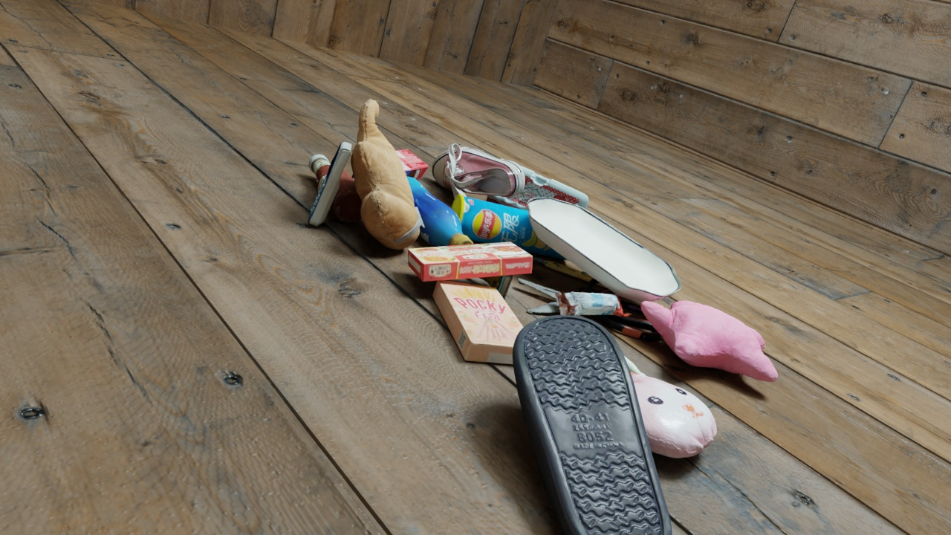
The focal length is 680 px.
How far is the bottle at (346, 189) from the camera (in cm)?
109.7
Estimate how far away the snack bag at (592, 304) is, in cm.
93.6
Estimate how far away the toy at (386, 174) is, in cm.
99.3
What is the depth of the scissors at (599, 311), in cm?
97.5
